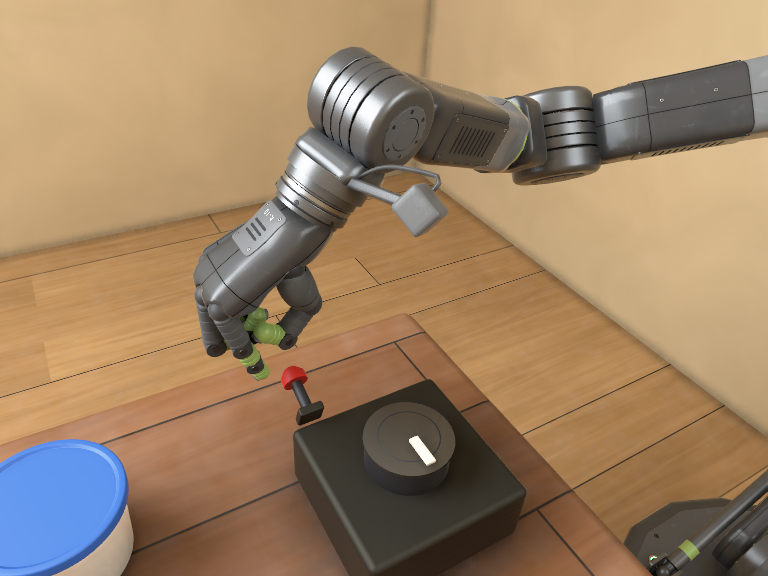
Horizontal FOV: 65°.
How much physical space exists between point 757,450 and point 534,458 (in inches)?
50.84

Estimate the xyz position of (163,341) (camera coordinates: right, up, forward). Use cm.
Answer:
(-63.7, -15.5, 174.0)

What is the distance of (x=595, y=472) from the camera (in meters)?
1.452

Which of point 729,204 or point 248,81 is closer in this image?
point 729,204

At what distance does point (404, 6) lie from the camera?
2.269 metres

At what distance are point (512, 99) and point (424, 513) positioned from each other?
39.1cm

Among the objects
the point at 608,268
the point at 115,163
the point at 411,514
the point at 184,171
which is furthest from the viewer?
the point at 184,171

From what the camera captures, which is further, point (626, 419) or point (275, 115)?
point (275, 115)

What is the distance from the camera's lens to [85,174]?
6.619ft

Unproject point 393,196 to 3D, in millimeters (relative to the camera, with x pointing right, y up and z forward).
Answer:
(6, 59, 387)

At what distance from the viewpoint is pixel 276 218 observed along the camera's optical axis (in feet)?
1.419

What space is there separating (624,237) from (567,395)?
51.9cm

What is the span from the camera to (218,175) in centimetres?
226.2

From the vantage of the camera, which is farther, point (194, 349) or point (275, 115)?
point (275, 115)

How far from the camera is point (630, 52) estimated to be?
1623mm

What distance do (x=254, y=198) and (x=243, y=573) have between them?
205.7cm

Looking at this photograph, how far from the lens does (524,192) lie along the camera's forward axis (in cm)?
213.8

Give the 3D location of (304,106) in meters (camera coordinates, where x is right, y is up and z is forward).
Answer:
(-0.302, 0.689, 2.285)

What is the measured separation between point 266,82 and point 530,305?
121.6 cm

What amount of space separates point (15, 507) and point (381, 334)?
1.263 ft

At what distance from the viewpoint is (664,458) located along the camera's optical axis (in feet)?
4.912

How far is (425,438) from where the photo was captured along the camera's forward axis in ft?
1.514

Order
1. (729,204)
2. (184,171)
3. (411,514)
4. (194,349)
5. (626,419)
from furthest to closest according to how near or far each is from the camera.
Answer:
(184,171) → (194,349) → (626,419) → (729,204) → (411,514)
